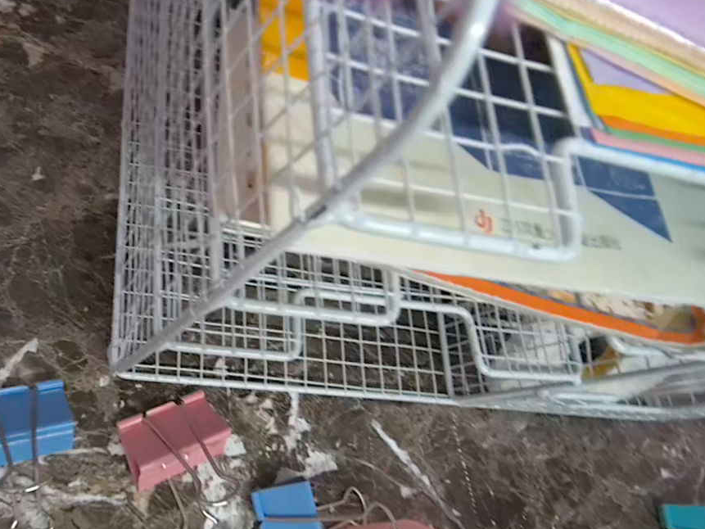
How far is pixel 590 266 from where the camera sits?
7.53 inches

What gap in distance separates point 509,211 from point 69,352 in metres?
0.22

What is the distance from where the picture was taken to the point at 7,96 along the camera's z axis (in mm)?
276

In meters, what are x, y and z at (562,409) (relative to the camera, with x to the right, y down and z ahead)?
(0.129, 0.091, 0.421)

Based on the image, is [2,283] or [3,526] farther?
[2,283]

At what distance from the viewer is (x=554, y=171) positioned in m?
0.15

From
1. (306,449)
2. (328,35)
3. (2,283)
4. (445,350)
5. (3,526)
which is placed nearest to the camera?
(328,35)

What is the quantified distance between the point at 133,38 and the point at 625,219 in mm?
275

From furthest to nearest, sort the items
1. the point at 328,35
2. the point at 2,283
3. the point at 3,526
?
the point at 2,283, the point at 3,526, the point at 328,35

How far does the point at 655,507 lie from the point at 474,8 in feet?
1.49

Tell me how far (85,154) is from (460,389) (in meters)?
0.27

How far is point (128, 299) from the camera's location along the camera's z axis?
0.28 metres

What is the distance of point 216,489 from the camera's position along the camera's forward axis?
0.28 metres

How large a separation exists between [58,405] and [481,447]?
10.49 inches

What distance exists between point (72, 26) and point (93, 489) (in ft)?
0.85

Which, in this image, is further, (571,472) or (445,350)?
(571,472)

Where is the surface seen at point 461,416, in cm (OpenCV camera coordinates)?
(6.3, 9.1, 38.5)

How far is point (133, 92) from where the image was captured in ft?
1.04

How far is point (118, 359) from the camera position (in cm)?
24.7

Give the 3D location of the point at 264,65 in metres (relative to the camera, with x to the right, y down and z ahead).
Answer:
(-0.024, -0.049, 0.147)

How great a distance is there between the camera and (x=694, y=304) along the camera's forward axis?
0.21 metres

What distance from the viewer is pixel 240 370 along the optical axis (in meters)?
0.31
